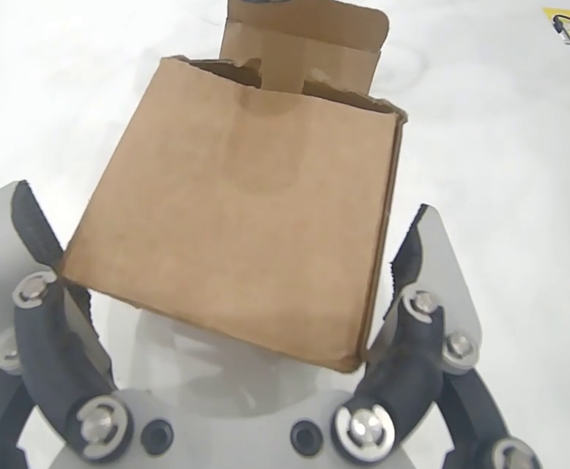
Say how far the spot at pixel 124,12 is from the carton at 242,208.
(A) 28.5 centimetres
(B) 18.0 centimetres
A
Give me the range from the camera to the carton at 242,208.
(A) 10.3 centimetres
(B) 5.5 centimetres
A
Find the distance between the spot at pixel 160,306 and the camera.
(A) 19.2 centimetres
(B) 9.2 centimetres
B
